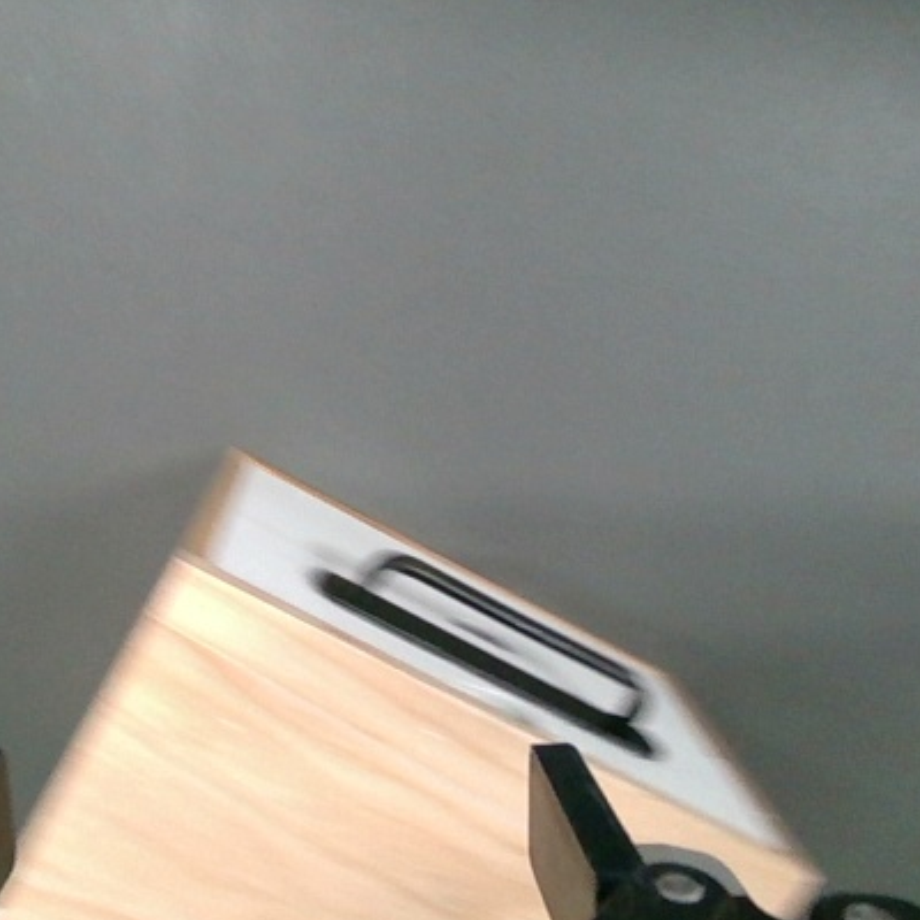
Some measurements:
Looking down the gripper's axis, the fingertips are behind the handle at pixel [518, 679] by 288 mm.
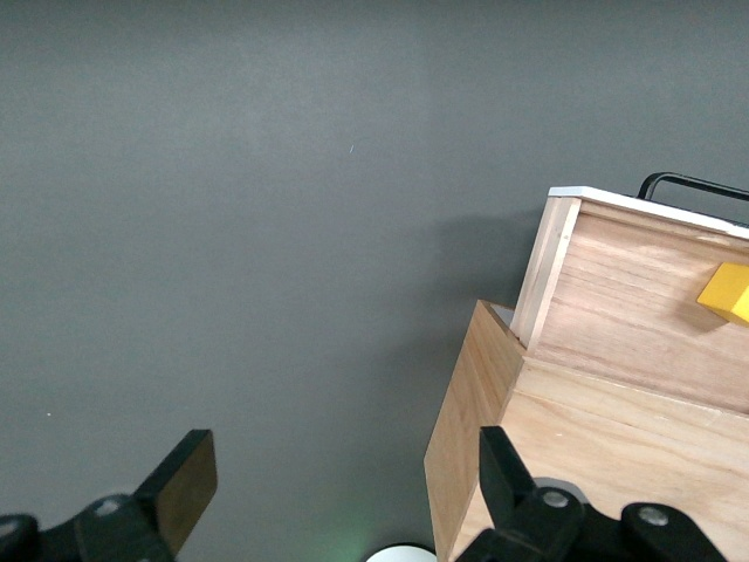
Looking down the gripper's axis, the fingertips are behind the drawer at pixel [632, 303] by 320 mm.
